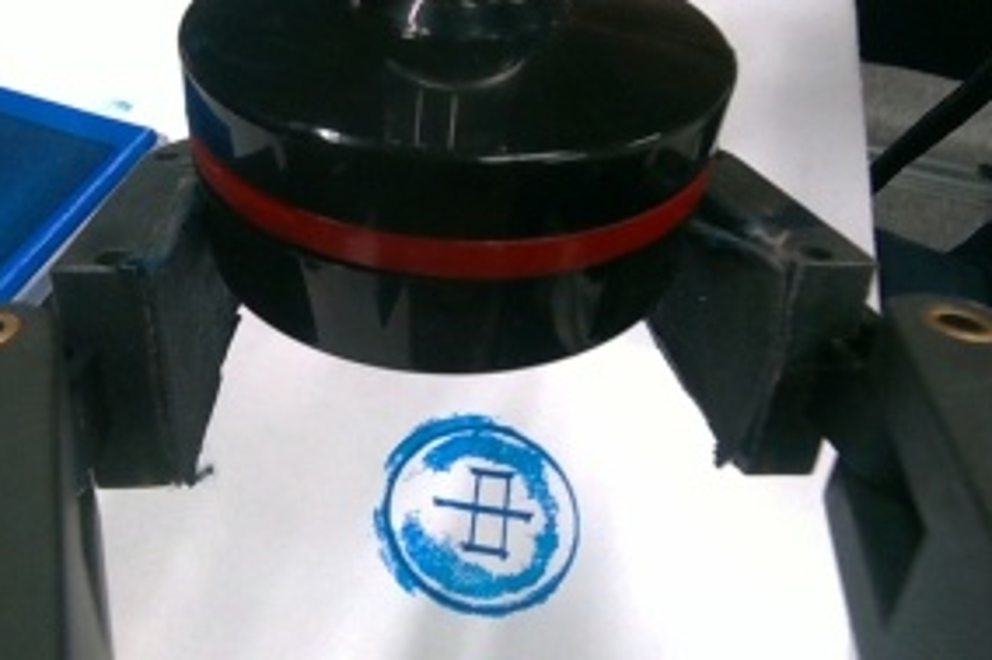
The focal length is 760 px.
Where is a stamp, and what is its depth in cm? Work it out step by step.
Position in the image: (480, 511)
Edge pixels: (388, 476), (569, 559)
Apparent span = sqrt((569 - 388)^2 + (559 - 476)^2) = 199 px
Real span ≈ 4.0 cm
Distance = focal length * real span / apparent span = 760 * 4.0 / 199 = 15.3 cm
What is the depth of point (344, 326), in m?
0.07
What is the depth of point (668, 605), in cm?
14.5
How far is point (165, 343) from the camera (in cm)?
7.3
